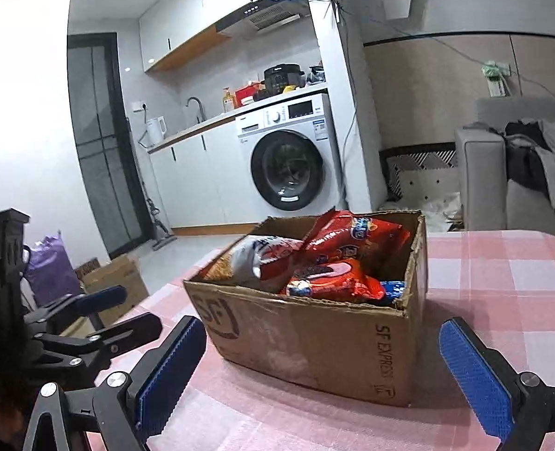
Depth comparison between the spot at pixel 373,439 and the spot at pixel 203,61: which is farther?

the spot at pixel 203,61

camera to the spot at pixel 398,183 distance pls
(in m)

~2.36 meters

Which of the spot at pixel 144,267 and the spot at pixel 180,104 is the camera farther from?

the spot at pixel 180,104

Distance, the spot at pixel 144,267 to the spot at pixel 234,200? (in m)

~1.06 meters

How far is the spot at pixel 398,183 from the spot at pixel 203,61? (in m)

~2.48 meters

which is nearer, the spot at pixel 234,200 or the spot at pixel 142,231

the spot at pixel 234,200

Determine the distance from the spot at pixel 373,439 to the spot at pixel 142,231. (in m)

~3.17 meters

